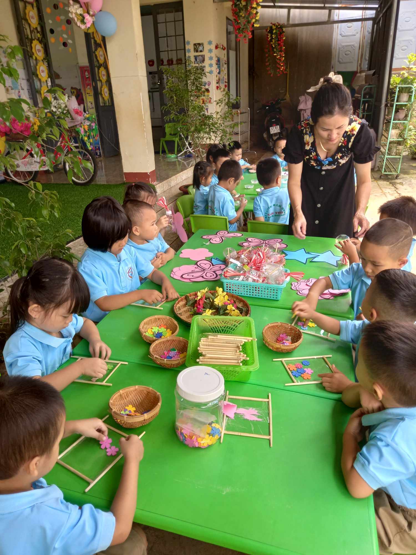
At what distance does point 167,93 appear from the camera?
5414 millimetres

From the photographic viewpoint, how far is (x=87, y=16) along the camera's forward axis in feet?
14.9

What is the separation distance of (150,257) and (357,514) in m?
1.78

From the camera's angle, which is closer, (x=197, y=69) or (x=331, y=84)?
(x=331, y=84)

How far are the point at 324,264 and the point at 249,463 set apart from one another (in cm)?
136

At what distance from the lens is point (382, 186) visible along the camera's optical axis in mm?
6746

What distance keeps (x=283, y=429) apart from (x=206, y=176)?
311cm

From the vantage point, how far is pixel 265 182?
3.13m

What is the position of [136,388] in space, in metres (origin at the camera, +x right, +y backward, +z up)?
(-0.22, -1.14, -0.34)

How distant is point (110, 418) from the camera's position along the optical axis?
3.57 feet

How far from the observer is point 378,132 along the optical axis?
7.21m

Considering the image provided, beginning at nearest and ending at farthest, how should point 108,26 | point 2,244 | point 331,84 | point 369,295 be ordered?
point 369,295 → point 331,84 → point 2,244 → point 108,26

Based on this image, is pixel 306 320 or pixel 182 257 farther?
pixel 182 257

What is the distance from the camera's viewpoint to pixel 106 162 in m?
7.64

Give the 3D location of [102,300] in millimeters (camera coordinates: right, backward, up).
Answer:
(-492, -1718, -110)

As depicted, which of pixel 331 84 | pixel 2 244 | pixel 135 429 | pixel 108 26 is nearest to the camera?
pixel 135 429

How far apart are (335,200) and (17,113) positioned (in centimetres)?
192

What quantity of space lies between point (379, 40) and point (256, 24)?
10.1ft

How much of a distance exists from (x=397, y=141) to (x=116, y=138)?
20.3 ft

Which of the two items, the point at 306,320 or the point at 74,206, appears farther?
the point at 74,206

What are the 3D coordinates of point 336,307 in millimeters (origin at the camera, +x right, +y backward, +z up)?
(580, -1658, -137)

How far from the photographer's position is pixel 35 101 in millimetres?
6508

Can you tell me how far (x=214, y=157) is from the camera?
15.0 ft
